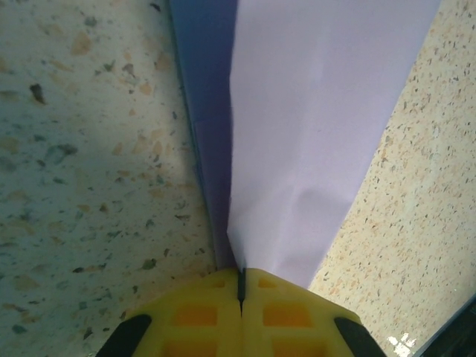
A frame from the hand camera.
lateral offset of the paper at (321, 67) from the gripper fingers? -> right by 24 mm
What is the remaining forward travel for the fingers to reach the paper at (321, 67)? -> ~29 mm
